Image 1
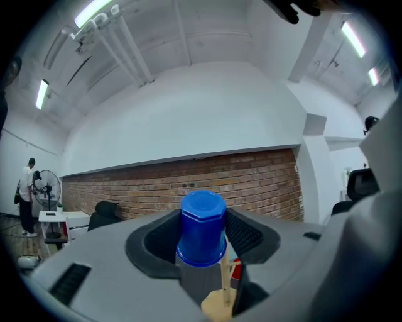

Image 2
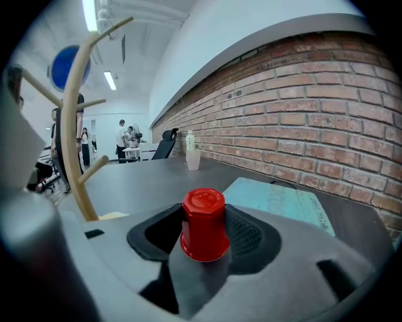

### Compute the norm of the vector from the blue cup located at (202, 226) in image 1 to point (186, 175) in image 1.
around 78 centimetres

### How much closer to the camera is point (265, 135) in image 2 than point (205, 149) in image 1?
33 centimetres

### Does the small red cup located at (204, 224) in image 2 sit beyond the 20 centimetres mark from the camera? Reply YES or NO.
NO

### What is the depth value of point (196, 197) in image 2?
around 11 centimetres

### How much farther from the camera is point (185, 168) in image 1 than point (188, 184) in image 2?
51 centimetres

